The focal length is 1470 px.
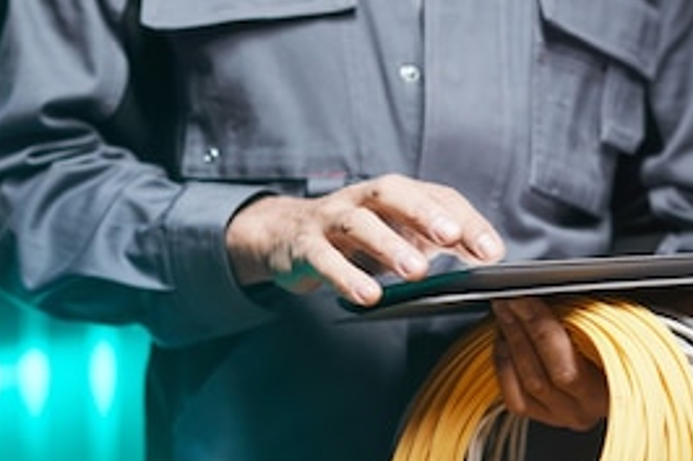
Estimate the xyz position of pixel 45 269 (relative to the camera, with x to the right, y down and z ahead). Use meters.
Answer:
(-0.26, 0.03, 1.23)

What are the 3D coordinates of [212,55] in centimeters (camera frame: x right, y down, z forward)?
(-12, -15, 127)

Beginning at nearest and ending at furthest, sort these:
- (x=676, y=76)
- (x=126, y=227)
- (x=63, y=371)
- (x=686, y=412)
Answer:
(x=686, y=412), (x=126, y=227), (x=676, y=76), (x=63, y=371)

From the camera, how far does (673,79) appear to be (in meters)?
1.41

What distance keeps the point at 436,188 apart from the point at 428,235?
5cm

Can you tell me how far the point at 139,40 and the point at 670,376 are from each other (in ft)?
1.85

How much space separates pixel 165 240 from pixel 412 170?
244 millimetres

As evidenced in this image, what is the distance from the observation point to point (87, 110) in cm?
126

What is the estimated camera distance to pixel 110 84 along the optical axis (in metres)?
1.25

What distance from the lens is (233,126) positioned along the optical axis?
1271mm

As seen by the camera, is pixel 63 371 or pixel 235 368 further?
pixel 63 371

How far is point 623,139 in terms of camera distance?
137cm

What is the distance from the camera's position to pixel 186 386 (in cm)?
133

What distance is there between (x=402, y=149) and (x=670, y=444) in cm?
40

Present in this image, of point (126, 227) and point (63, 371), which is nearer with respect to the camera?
point (126, 227)

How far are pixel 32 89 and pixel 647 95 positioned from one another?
1.90 ft

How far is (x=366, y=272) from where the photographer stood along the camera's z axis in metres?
1.03

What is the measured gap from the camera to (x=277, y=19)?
126 cm

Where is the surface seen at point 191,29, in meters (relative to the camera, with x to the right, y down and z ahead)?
(-0.13, -0.17, 1.26)

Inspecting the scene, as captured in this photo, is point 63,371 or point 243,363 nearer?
point 243,363

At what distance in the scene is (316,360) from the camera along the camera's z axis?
129 cm

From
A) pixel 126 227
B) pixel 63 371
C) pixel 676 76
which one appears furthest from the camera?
pixel 63 371

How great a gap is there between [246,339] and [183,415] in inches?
3.8
